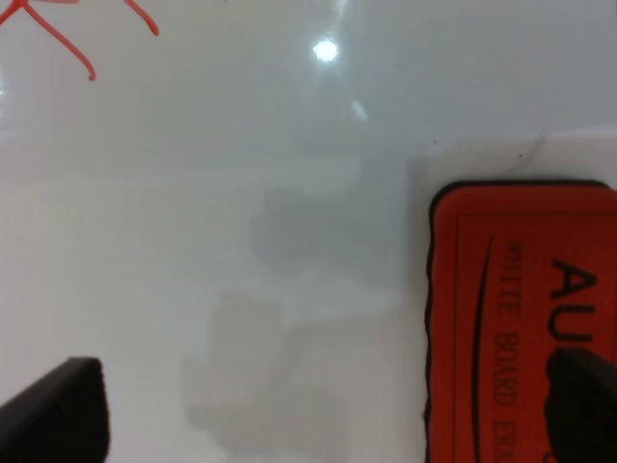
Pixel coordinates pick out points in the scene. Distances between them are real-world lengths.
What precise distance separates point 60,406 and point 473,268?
0.13 m

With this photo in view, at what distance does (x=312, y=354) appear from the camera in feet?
0.70

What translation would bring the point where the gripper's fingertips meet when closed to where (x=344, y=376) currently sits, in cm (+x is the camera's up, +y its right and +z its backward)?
(-2.3, 1.0, -9.4)

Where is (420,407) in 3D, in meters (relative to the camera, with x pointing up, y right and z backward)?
(-0.063, 0.040, -0.214)

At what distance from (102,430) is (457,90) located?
14.4 cm

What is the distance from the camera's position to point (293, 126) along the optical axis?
0.651 ft

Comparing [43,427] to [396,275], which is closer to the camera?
[43,427]

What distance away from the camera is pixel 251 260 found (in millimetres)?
209

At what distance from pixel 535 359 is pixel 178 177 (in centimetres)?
13.2

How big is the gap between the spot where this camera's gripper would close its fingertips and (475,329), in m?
0.09

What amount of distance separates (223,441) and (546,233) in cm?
13.9

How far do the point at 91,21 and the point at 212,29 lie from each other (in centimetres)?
4.1

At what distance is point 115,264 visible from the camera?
214mm

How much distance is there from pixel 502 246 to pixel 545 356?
75mm

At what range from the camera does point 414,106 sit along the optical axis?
0.19m

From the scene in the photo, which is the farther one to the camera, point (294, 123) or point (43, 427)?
point (294, 123)

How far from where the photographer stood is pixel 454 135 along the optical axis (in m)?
0.19

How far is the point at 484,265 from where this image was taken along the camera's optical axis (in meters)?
0.18

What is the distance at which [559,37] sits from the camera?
7.31 inches

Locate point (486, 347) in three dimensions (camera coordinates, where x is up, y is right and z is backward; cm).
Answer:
(-3.7, 5.6, -18.9)

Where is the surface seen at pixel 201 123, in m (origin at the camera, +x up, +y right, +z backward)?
(0.037, -0.037, -0.201)

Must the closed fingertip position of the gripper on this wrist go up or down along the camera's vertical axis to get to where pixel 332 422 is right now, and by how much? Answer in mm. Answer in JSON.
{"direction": "down", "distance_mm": 41}

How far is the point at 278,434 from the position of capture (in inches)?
8.73

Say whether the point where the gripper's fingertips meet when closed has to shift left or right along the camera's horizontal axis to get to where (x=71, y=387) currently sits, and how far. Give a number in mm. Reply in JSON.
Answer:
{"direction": "left", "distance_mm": 42}
